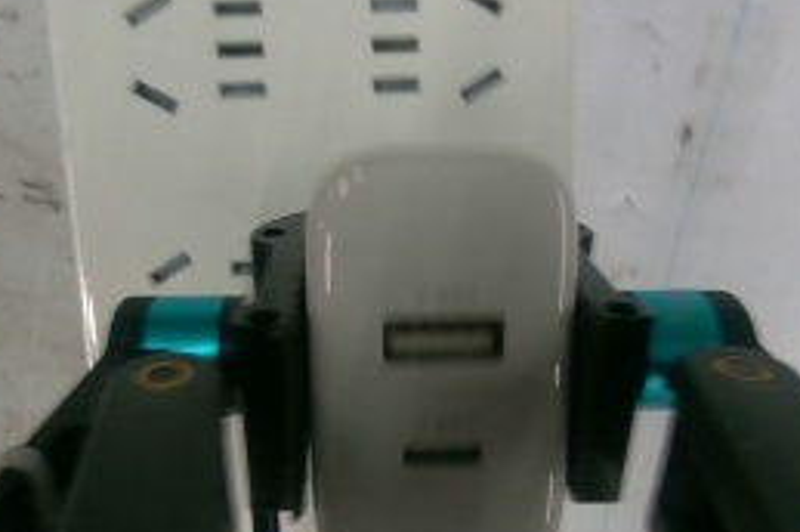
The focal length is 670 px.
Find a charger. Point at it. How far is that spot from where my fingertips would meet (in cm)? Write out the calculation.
Where the fingertips would meet: at (413, 344), depth ≈ 11.2 cm
Charger: at (440, 224), depth ≈ 6.3 cm
Forward = object depth - fingertip depth = 6.3 - 11.2 = -4.9 cm
Right of the fingertips ≈ -0.1 cm
Down from the fingertips ≈ -1.4 cm
Straight-line distance = sqrt(forward^2 + right^2 + down^2) = sqrt((-4.9)^2 + (-0.1)^2 + (-1.4)^2) = 5.1 cm
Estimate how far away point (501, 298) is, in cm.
6.5
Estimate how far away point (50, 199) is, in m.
0.14
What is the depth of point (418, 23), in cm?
11.0
